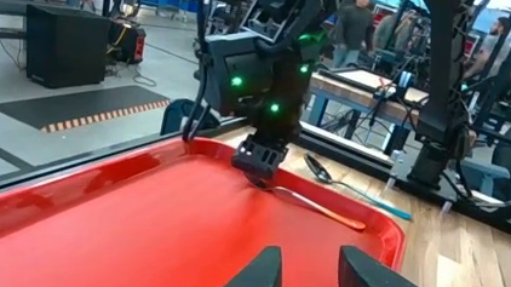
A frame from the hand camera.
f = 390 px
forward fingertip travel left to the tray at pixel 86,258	20.7 centimetres
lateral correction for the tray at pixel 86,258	left
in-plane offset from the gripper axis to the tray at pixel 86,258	left by 18.0 centimetres; down by 11.2 centimetres
